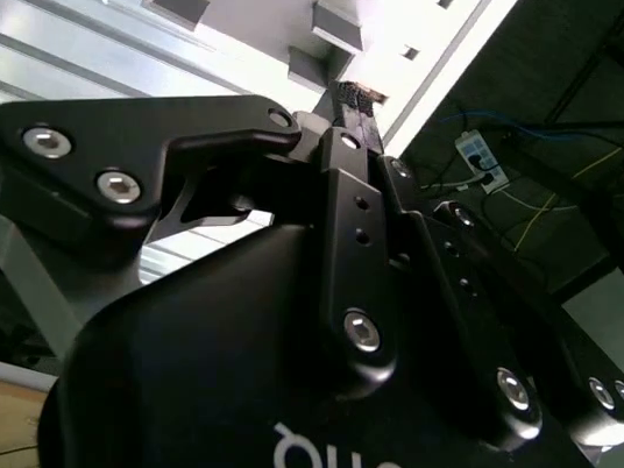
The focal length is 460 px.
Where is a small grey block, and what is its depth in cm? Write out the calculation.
Location: (331, 27)
Endpoints: (313, 16), (361, 44)
Apparent size = sqrt((361 - 313)^2 + (44 - 16)^2) = 56 px
Real size: about 3.4 cm
Distance from the camera = focal length * real size / apparent size = 460 * 3.4 / 56 = 27.9 cm
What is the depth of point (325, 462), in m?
0.059
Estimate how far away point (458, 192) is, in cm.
143.5
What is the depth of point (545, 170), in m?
1.330
